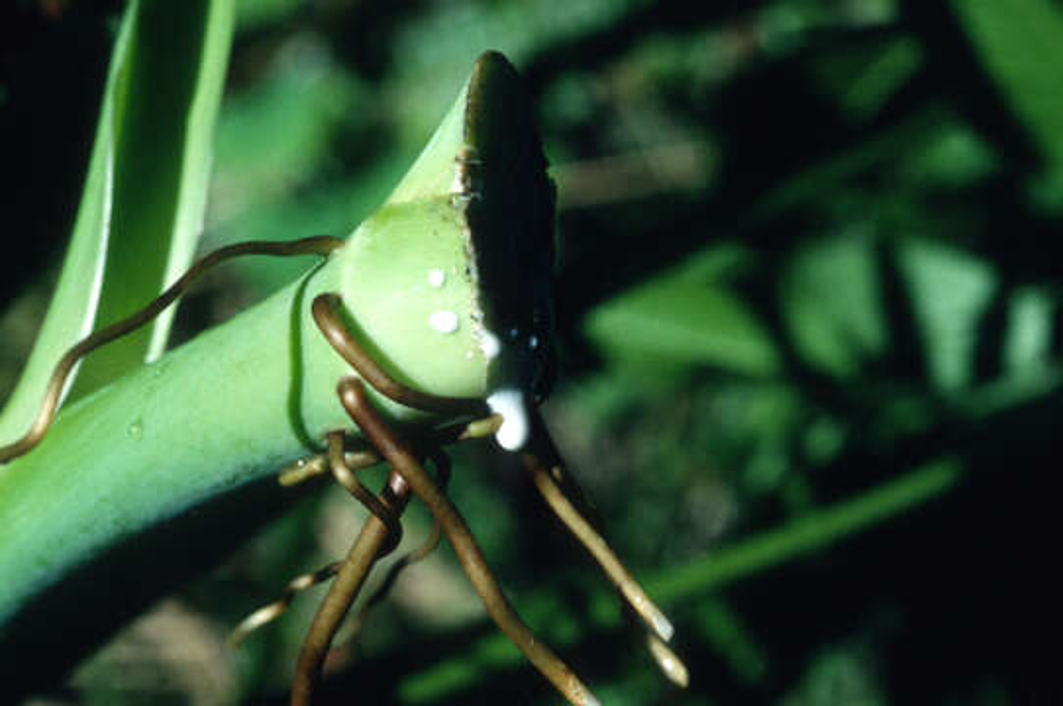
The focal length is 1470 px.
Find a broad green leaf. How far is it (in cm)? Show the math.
Location: (685, 322)
Edges: (591, 312), (767, 332)
Apparent span = √((767 - 591)² + (332 - 312)²) = 177 px
Physical span ≈ 7.1 cm
Depth = focal length × physical span / apparent span = 1470 × 7.1 / 177 = 59.0 cm
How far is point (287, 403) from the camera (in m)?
0.257
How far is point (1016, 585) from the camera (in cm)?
67.4
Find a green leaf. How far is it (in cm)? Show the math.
Location: (948, 306)
Edges: (938, 244), (958, 389)
Apparent span = √((958 - 938)² + (389 - 244)²) = 146 px
Physical span ≈ 6.2 cm
Depth = focal length × physical span / apparent span = 1470 × 6.2 / 146 = 62.4 cm
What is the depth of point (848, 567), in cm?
67.1
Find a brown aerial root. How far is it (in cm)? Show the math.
Location: (583, 528)
Edges: (532, 410), (663, 640)
Apparent span = √((663 - 532)² + (640 - 410)²) = 265 px
Physical span ≈ 4.8 cm
Depth = focal length × physical span / apparent span = 1470 × 4.8 / 265 = 26.6 cm
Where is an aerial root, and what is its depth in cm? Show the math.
Location: (281, 603)
Edges: (228, 642), (338, 561)
Apparent span = √((338 - 228)² + (642 - 561)²) = 137 px
Physical span ≈ 2.7 cm
Depth = focal length × physical span / apparent span = 1470 × 2.7 / 137 = 29.0 cm
